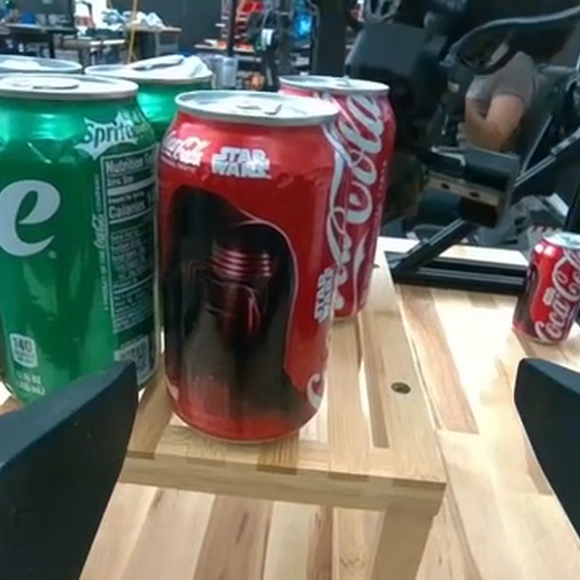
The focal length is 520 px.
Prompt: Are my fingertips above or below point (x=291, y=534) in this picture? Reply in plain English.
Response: The fingertips appear above point (x=291, y=534) in the picture.

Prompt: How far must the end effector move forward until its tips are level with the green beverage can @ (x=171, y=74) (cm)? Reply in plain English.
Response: I'd say 13.6cm.

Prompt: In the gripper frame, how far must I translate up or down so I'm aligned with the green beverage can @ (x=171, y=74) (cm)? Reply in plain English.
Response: Shift 6.7cm up to line up.

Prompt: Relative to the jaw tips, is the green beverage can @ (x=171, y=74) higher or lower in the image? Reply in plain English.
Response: In the image, the green beverage can @ (x=171, y=74) appears higher than the jaw tips.

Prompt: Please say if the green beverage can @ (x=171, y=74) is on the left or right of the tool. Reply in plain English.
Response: The green beverage can @ (x=171, y=74)? left.

